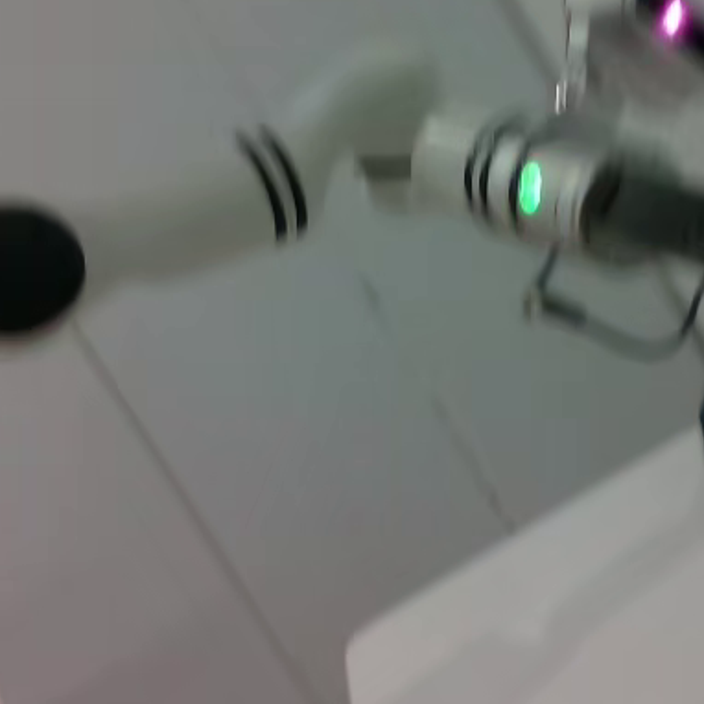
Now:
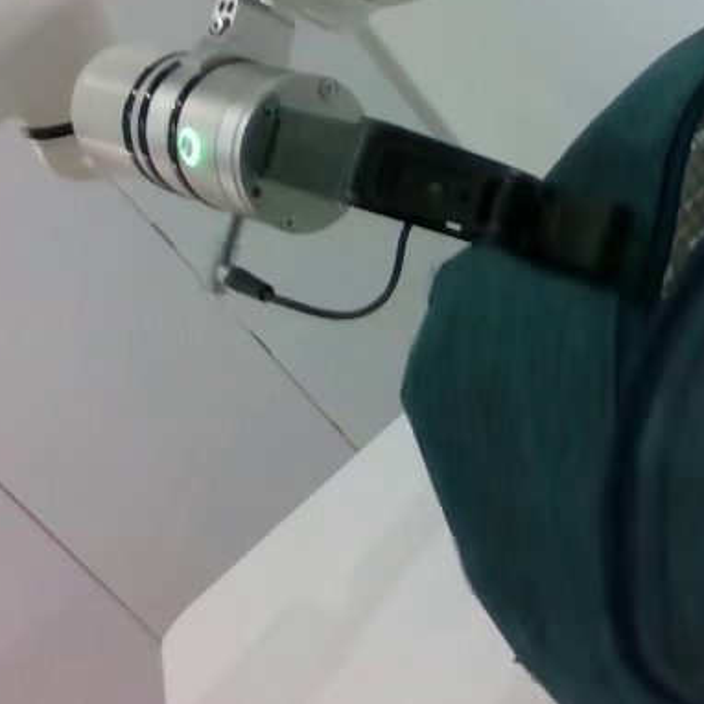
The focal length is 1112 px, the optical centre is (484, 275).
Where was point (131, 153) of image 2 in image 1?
[467, 190]
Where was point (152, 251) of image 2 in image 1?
[355, 309]
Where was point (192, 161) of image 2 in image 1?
[530, 200]
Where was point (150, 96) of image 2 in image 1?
[493, 146]
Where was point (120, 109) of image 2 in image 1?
[464, 153]
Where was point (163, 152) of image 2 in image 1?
[501, 190]
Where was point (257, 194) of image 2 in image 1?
[587, 232]
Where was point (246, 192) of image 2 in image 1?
[579, 228]
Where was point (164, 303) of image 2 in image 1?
[357, 359]
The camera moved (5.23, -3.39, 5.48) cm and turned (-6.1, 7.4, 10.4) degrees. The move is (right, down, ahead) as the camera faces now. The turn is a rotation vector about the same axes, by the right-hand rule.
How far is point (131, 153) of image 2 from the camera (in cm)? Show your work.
Match in image 1: (467, 190)
Lens distortion: small
Corrected for the turn = (467, 190) rotated by (6.1, -7.4, -10.4) degrees = (295, 86)
Parallax in x = 295 - 131 = 164 px
Pixels from centre = 295 - 484 = -189 px
Depth = (focal length * move right - pixels from centre * move ahead) / parallax = (1112 * 5.23 - (-189) * 5.48) / 164 = (5815.76 - (-1035.72)) / 164 = 6851.48 / 164 = 41.8 cm
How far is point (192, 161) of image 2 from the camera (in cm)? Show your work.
Match in image 1: (530, 200)
Lens distortion: small
Corrected for the turn = (530, 200) rotated by (6.1, -7.4, -10.4) degrees = (361, 86)
Parallax in x = 361 - 192 = 169 px
Pixels from centre = 361 - 484 = -123 px
Depth = (focal length * move right - pixels from centre * move ahead) / parallax = (1112 * 5.23 - (-123) * 5.48) / 169 = (5815.76 - (-674.04)) / 169 = 6489.8 / 169 = 38.4 cm
